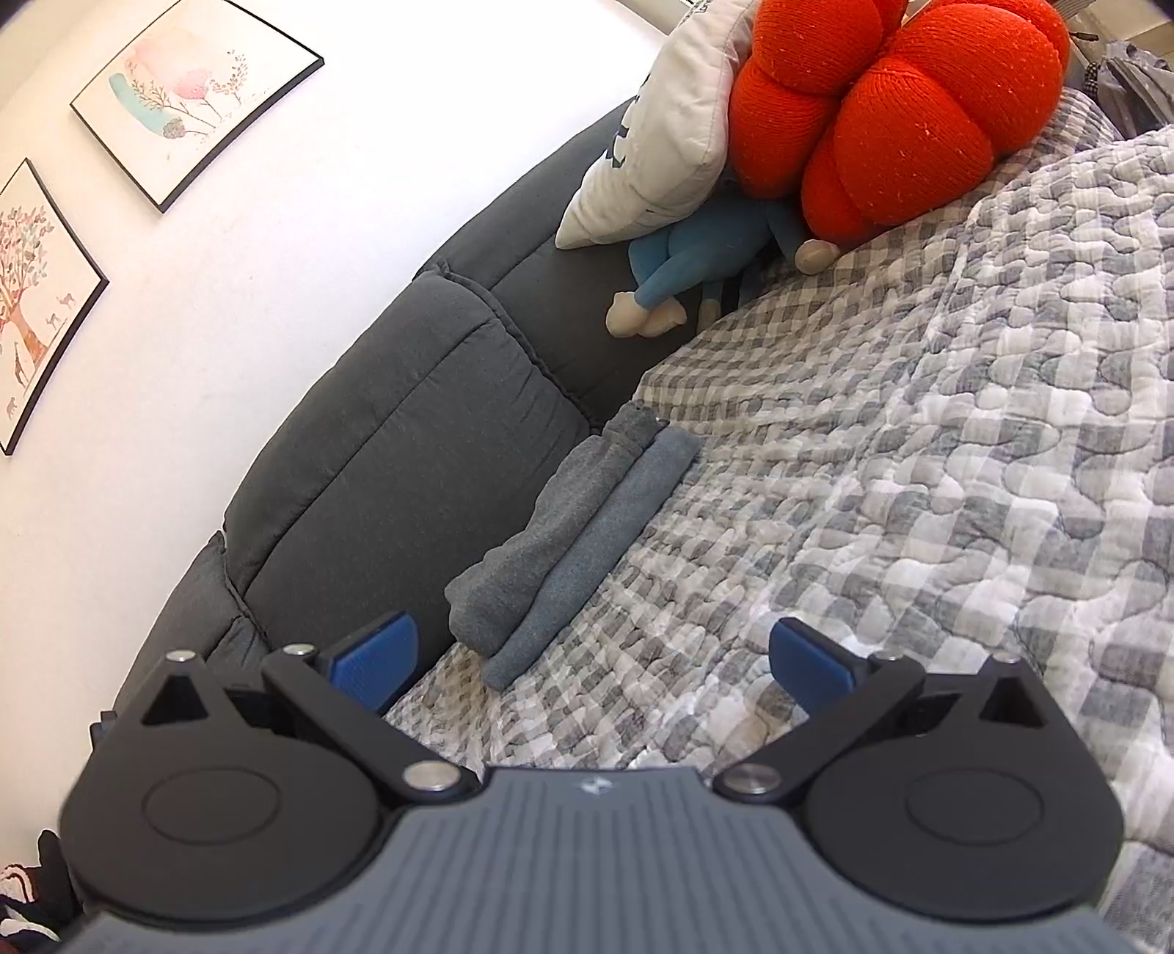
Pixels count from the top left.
Could you tell me whether the grey garment at pixel <662, 465> would fit into a gap 8 cm wide? Return a boolean.
True
The grey garment at pixel <662, 465> is how far from the camera? Round it.
Roughly 40 cm.
I'd like the distance from the camera to the blue plush toy at pixel <719, 240>. Round it.
That's 57 cm.
